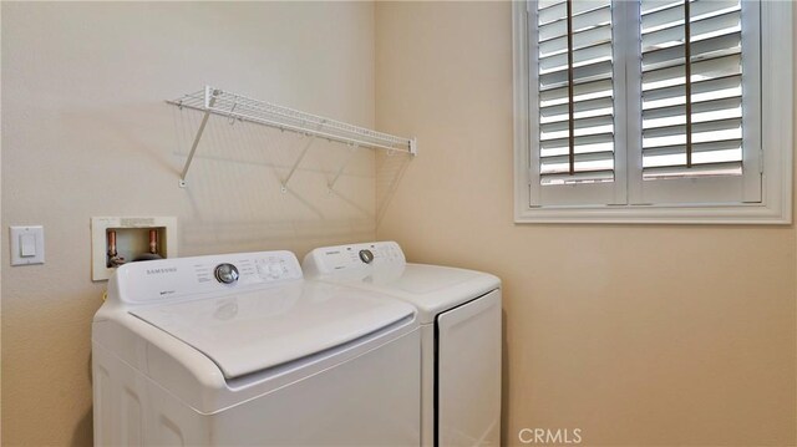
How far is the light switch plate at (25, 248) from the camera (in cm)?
99.2
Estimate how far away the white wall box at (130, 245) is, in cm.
119.0
